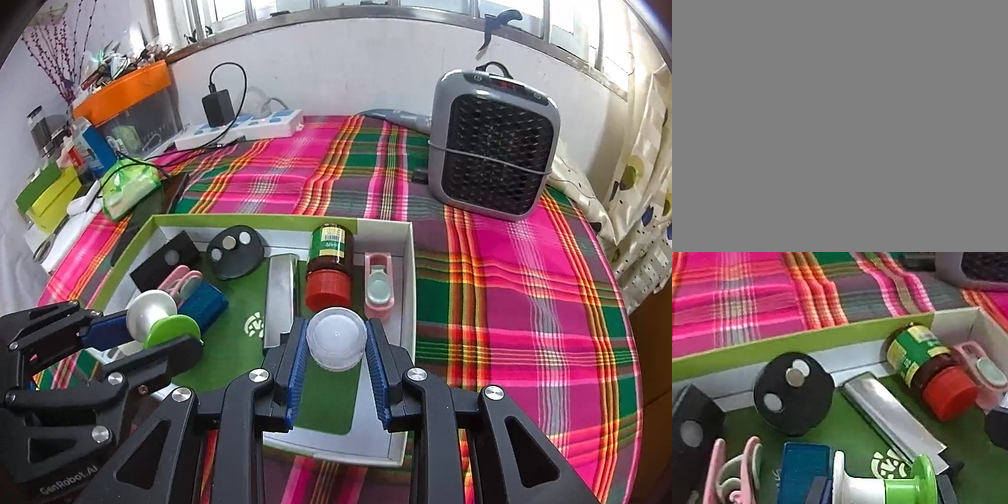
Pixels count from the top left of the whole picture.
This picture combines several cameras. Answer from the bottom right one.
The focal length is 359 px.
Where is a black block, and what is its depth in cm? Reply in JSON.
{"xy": [679, 449], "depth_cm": 14.1}
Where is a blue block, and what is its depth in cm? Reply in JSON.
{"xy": [800, 469], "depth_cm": 15.1}
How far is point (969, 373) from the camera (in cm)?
20.8
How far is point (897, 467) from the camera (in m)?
0.176
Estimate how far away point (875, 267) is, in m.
0.313
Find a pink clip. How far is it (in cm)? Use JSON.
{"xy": [734, 481], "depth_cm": 14.5}
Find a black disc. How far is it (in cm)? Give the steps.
Pixel: (793, 391)
Edges: (765, 365), (821, 421)
Apparent span = sqrt((821 - 765)^2 + (421 - 365)^2) = 79 px
Actual span: about 4.1 cm
Distance from the camera = focal length * actual span / apparent span = 359 * 4.1 / 79 = 18.6 cm
